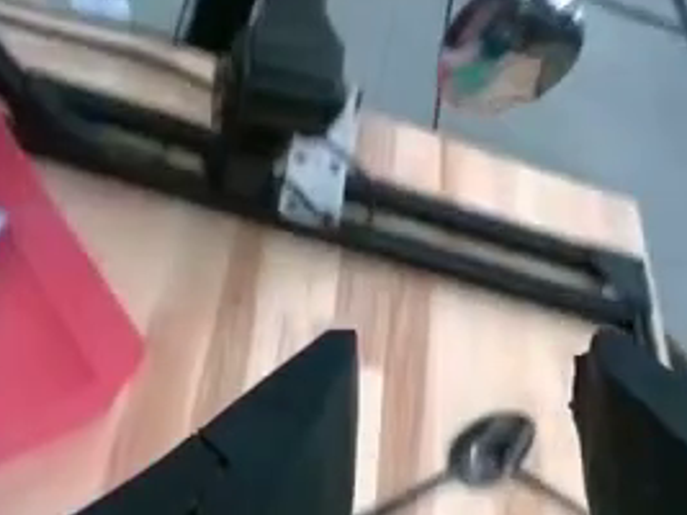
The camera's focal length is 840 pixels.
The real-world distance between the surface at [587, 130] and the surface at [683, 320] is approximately 0.66 m.
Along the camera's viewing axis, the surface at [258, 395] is 0.08 m out.
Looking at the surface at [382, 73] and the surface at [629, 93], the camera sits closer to the surface at [382, 73].
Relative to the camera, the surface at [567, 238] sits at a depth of 0.77 m.
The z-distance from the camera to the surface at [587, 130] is 2.40 m.
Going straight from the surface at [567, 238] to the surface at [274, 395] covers 0.72 m.
